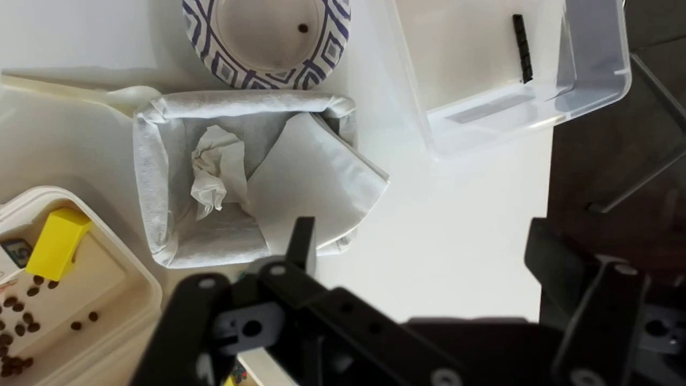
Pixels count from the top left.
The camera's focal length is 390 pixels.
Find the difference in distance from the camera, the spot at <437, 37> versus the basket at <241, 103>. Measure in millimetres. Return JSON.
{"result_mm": 104}

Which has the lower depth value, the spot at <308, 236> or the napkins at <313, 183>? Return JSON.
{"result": "spot at <308, 236>"}

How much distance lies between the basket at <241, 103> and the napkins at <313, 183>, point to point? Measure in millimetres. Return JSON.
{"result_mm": 94}

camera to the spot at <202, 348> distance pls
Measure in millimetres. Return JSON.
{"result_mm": 86}

